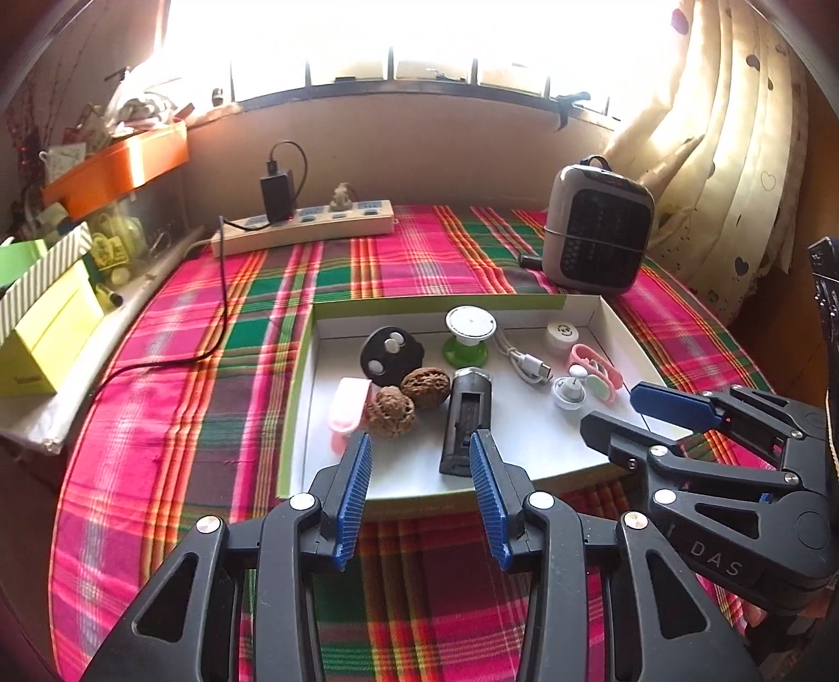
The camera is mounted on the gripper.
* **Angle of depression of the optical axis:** 42 deg
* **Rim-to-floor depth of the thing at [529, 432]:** 1.3 inches
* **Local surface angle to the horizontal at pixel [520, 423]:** 1 deg
